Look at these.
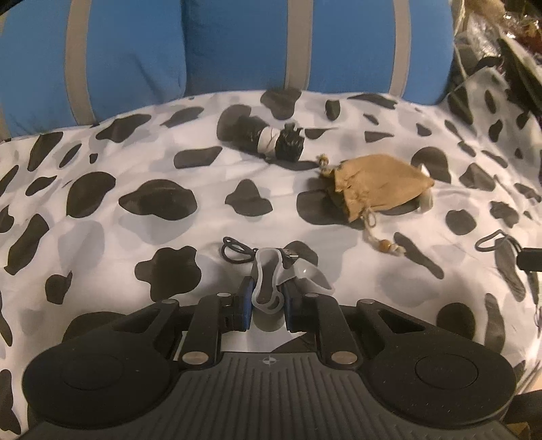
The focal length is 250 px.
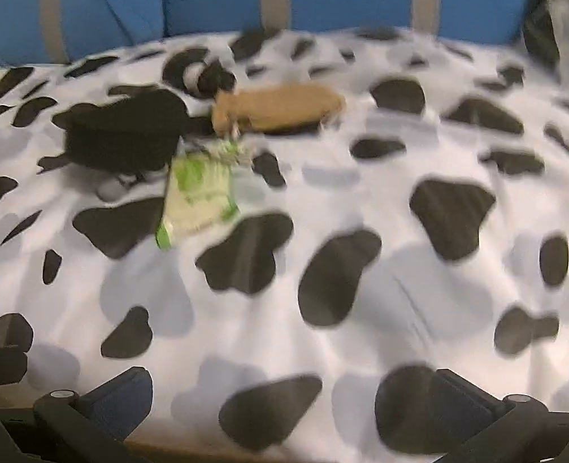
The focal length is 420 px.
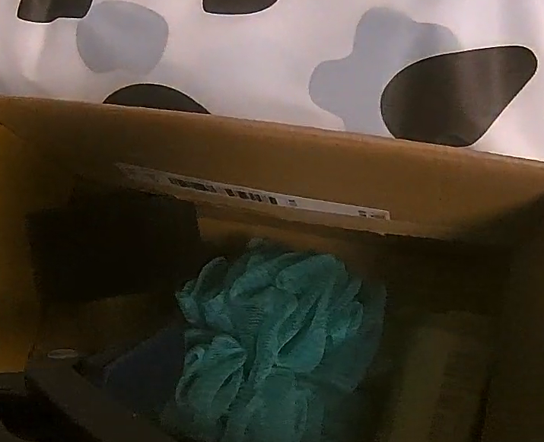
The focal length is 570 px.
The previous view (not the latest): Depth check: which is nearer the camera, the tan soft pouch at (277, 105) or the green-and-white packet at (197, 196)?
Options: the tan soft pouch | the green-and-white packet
the green-and-white packet
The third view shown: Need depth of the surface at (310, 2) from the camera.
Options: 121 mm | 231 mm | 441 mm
231 mm
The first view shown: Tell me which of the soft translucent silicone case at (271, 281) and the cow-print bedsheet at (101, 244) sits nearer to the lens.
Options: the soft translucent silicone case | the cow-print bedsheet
the soft translucent silicone case
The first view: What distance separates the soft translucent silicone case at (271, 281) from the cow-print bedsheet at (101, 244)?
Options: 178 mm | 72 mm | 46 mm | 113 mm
178 mm
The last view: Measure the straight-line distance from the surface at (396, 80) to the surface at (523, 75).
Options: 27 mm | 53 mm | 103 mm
53 mm
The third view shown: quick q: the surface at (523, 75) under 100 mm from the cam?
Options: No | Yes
No
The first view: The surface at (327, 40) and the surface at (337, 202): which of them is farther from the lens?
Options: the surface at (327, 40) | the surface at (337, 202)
the surface at (327, 40)
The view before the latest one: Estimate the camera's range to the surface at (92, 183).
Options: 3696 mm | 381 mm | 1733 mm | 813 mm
381 mm
